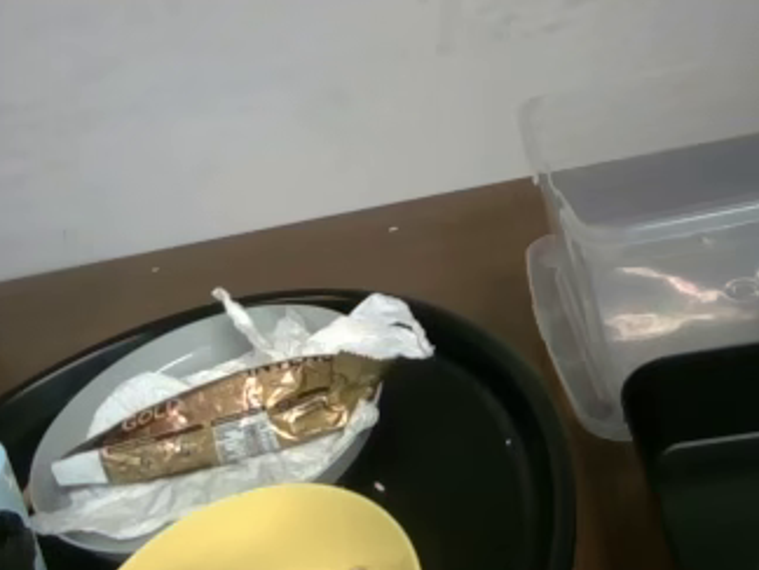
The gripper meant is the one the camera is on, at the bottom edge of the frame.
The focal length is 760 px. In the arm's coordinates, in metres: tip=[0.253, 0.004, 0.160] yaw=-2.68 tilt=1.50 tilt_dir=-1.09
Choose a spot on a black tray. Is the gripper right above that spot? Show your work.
Black tray: pixel (462, 463)
Going straight down, the gripper lands: below the picture
Error right in the picture ≈ -0.007 m
Error up in the picture ≈ 0.193 m
Picture right, in the arm's axes = (cos(yaw), sin(yaw)) = (cos(-2.68), sin(-2.68)) = (-0.895, -0.445)
Picture up, in the arm's axes = (-sin(yaw), cos(yaw)) = (0.445, -0.895)
Move = error right × picture right + error up × picture up = -0.007 × (-0.895, -0.445) + 0.193 × (0.445, -0.895) = (0.092, -0.170) m
Target = tip + move = (0.253, 0.004) + (0.092, -0.170) = (0.345, -0.166) m
Length of the move = √(0.092² + (-0.170)²) = 0.193 m
Lined up (within 0.02 m)? 0.193 ≥ 0.02, so no
